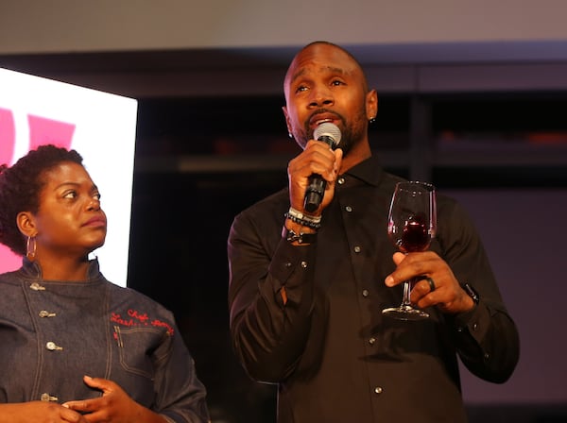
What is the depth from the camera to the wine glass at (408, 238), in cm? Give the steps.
Opposite edges: (415, 181), (404, 320)
Actual size across the line of sight ≈ 33.0 cm
Size in the image = √((415 − 404)² + (320 − 181)²) = 139 px
Focal length ≈ 950 px
Depth = focal length × actual size / size in the image = 950 × 33.0 / 139 = 225.5 cm
